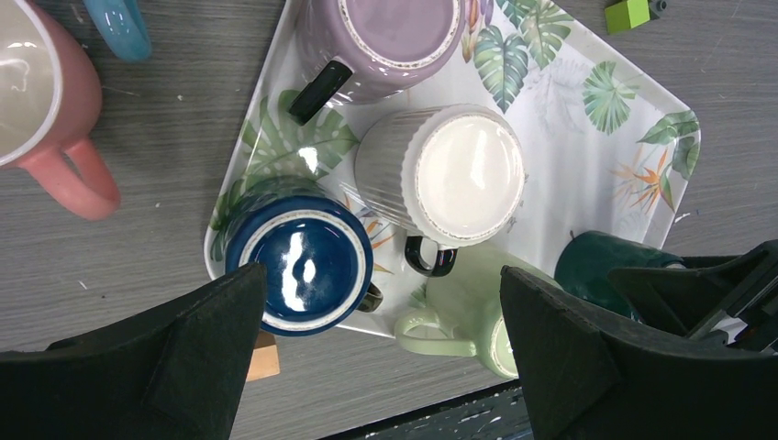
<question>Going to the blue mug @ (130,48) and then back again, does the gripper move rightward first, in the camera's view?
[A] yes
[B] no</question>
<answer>B</answer>
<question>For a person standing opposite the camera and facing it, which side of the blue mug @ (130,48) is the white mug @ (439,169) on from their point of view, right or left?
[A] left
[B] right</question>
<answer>A</answer>
